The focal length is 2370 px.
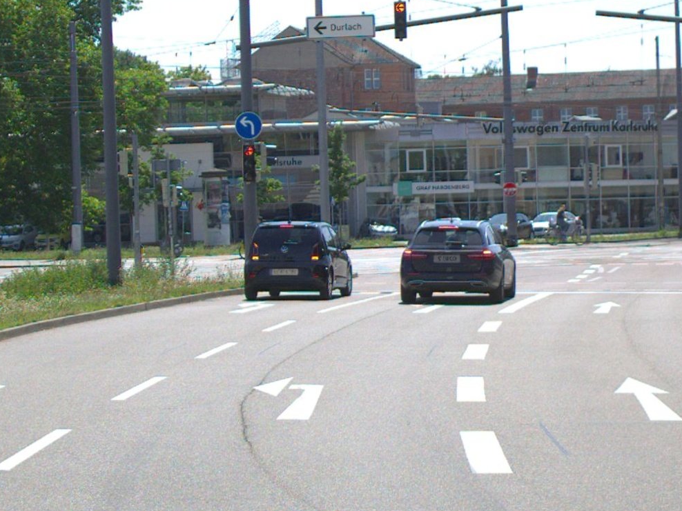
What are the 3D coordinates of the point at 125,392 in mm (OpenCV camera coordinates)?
(-1948, 1238, 21399)

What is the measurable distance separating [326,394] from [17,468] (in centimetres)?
674

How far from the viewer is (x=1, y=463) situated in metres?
15.3

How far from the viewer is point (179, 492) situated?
44.9 ft

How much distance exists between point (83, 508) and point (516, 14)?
39594 mm

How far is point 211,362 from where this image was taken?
2586 centimetres

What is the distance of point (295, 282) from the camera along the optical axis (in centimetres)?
4384

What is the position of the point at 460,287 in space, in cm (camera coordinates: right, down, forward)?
(213, 56, 4208)

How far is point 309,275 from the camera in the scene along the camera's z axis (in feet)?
143

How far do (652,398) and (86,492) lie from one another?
8504mm

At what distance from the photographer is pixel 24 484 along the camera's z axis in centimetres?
1394

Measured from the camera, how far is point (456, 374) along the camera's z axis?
2406 cm

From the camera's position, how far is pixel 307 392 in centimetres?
2168

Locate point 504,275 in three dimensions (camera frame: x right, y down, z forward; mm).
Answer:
(2887, 348, 41644)

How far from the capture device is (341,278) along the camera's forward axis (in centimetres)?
4392
